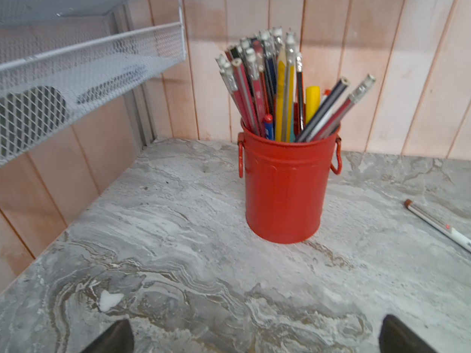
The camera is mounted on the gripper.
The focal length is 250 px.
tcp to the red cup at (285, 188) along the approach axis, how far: 145 mm
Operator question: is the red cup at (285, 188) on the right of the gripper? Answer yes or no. Yes
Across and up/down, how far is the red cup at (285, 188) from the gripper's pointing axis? 28 mm right, 21 mm down
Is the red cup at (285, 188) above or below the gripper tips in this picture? Above
